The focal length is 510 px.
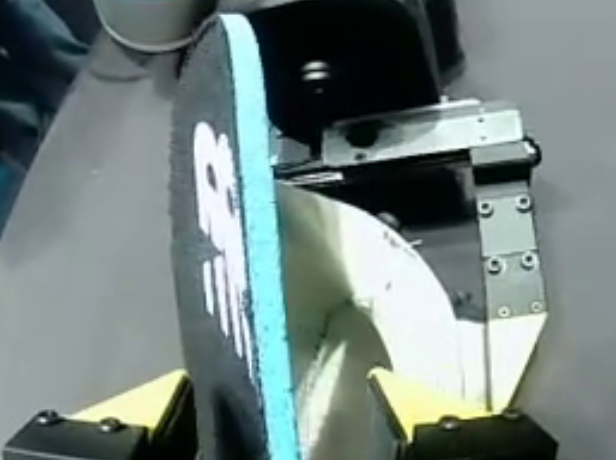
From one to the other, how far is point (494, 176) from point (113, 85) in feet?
1.360

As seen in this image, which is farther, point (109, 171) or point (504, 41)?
point (109, 171)

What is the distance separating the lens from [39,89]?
1.338 m

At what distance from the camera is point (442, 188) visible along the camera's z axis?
0.237m

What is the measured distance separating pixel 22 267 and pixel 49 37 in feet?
3.961

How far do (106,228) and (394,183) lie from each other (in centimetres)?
22.8

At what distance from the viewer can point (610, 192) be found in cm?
20.0

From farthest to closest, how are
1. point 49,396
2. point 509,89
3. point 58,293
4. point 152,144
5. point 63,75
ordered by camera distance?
point 63,75, point 152,144, point 58,293, point 49,396, point 509,89

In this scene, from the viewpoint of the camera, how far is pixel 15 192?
2.295m

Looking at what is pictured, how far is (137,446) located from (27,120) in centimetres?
161.0

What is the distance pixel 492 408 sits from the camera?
0.500ft

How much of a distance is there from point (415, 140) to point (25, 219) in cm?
38.2

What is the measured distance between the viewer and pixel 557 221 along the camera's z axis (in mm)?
207

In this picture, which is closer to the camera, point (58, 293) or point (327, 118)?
point (327, 118)

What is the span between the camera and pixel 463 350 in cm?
16.5

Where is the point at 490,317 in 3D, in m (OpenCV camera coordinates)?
(0.060, 0.029, 0.158)

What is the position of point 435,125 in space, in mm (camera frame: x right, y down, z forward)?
(46, -37, 176)

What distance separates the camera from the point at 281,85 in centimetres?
16.2

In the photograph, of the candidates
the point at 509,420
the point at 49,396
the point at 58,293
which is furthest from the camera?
the point at 58,293

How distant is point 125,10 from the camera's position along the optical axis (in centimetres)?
30.6

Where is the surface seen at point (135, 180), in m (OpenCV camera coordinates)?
(-0.129, -0.036, 0.363)

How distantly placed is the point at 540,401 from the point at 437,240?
88 mm

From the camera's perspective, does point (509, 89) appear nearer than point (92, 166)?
Yes
